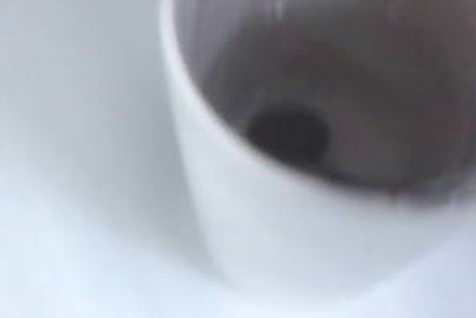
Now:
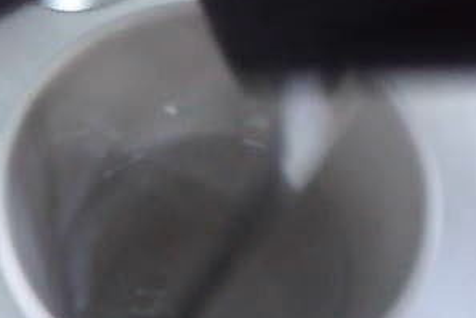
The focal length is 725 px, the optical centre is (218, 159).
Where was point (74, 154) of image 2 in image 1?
out of view
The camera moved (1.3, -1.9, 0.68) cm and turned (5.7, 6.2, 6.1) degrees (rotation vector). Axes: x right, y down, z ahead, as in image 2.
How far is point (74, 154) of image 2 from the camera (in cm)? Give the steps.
Same point in image 1: out of view, so can't triangulate
Depth by eye ≈ 16.4 cm
